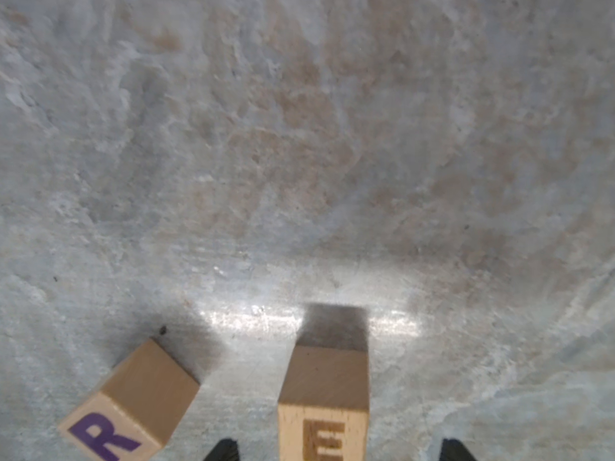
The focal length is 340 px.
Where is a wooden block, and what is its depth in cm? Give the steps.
Location: (120, 426)
Edges: (102, 381), (165, 444)
Apparent size = √((165 - 102)² + (444 - 381)²) = 89 px
Physical size ≈ 3.0 cm
Depth = focal length · physical size / apparent size = 340 · 3.0 / 89 = 11.5 cm
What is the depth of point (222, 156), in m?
0.111
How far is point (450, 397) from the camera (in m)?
0.140
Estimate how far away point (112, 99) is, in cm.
10.7
